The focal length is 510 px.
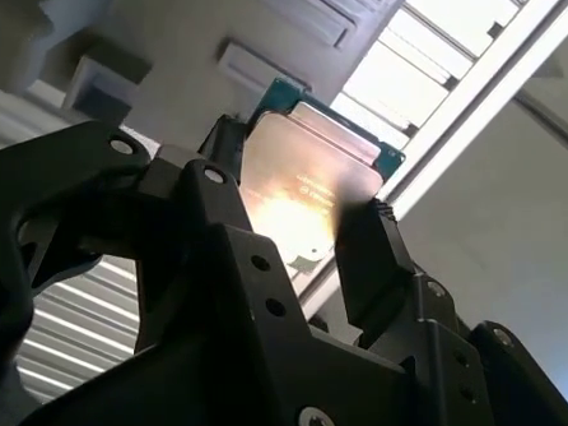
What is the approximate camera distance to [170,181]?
0.108 meters

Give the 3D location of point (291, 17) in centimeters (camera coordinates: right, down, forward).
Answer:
(0.4, -11.4, 28.9)

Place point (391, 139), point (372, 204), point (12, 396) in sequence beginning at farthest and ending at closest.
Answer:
point (391, 139) → point (372, 204) → point (12, 396)

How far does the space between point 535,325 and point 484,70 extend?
5.025ft

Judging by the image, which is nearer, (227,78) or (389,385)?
(389,385)

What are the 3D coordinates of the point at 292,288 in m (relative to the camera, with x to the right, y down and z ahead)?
(0.001, 0.013, 0.085)

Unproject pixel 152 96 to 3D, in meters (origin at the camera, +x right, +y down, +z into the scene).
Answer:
(-0.084, -0.075, 0.320)

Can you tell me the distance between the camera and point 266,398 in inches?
2.49

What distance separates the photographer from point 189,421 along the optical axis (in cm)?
6.6

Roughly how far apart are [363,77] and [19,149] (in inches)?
10.38

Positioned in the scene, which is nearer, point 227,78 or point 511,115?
point 227,78

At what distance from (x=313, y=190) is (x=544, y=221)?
4.706 ft

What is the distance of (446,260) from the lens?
1.462 m

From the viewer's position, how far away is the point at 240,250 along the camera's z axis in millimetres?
86

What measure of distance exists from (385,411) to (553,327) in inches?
70.64

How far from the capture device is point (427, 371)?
0.086 m

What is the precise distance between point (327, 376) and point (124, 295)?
37.7cm

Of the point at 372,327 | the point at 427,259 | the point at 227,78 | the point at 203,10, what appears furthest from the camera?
the point at 427,259

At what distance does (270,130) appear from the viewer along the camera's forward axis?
0.445 feet

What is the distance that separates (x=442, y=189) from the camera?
1.331 meters

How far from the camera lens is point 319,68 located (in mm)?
309

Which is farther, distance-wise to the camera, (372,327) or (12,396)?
(372,327)

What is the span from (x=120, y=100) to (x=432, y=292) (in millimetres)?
264
